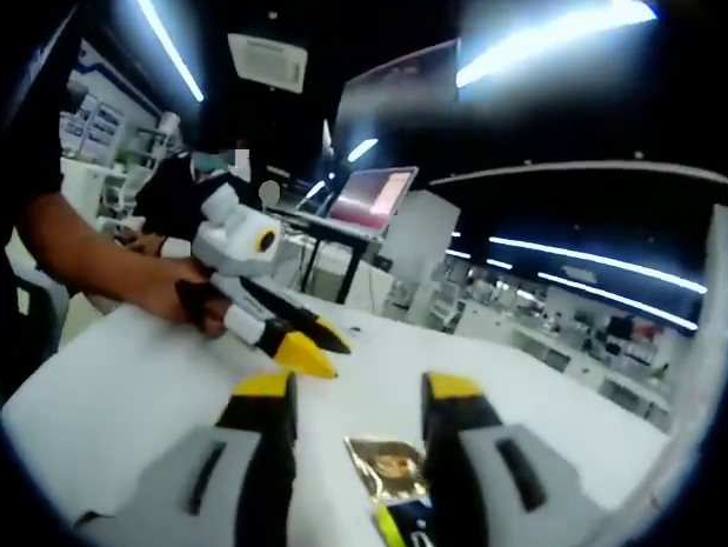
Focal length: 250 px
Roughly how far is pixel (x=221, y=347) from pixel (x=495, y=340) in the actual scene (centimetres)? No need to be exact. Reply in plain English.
Pixel (x=221, y=347) and pixel (x=495, y=340) sit about 273cm from each other.
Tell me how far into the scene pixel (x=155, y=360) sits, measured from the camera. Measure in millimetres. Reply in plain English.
The camera sees pixel (x=155, y=360) at a depth of 139mm.
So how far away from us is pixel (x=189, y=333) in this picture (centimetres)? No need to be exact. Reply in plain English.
The estimated depth of pixel (x=189, y=333) from the camera is 20cm.
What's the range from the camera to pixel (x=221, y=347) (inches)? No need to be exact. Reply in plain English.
Relative to the camera, pixel (x=221, y=347) sits at a depth of 8in.
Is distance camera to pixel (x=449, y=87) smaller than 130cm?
yes
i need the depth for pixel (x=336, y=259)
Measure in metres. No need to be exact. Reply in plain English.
The distance from the camera to pixel (x=336, y=259) is 2.04m.
